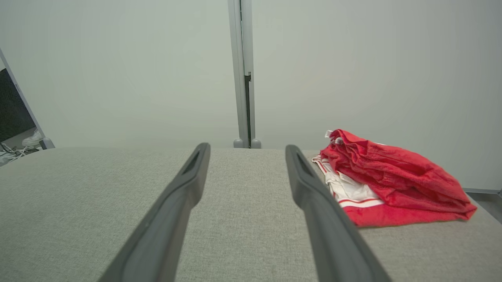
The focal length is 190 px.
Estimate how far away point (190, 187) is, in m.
0.079
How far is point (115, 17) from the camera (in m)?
0.622
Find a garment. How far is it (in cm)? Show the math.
Pixel: (422, 196)
Edge pixels: (384, 225), (407, 150)
Apparent size = sqrt((407 - 384)^2 + (225 - 150)^2) = 78 px
Real size ≈ 10.9 cm
Depth = focal length * real size / apparent size = 190 * 10.9 / 78 = 26.6 cm
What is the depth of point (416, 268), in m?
0.204
